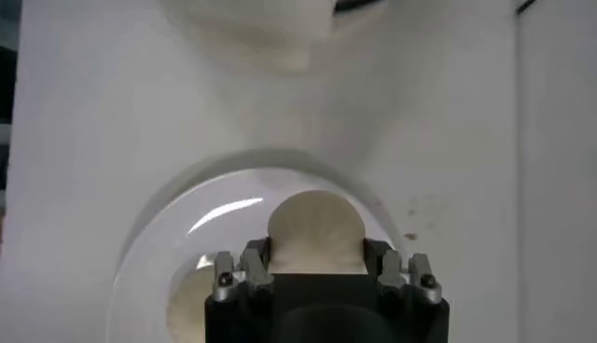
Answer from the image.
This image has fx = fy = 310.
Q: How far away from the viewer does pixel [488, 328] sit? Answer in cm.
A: 37.2 centimetres
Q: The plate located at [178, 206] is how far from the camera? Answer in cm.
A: 30.9 centimetres
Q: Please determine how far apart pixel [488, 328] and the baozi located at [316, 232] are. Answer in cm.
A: 30.3 centimetres
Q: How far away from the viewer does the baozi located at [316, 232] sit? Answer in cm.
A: 21.8 centimetres
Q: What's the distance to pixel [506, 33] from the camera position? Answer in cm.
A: 39.5 centimetres
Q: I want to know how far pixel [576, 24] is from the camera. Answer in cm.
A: 32.9 centimetres
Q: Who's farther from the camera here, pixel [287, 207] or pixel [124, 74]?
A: Pixel [124, 74]
